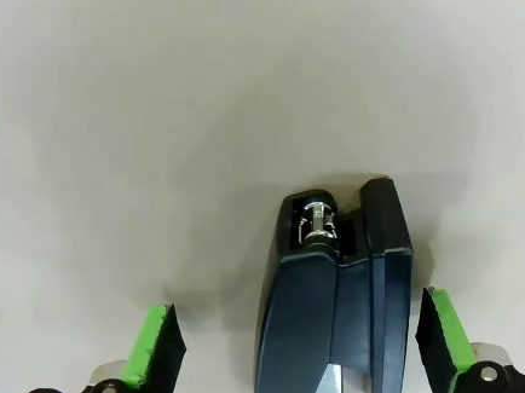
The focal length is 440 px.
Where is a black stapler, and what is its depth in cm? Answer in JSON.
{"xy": [338, 285], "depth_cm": 10.7}
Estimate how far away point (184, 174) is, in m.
0.12
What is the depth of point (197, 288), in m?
0.15
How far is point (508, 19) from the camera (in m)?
0.10
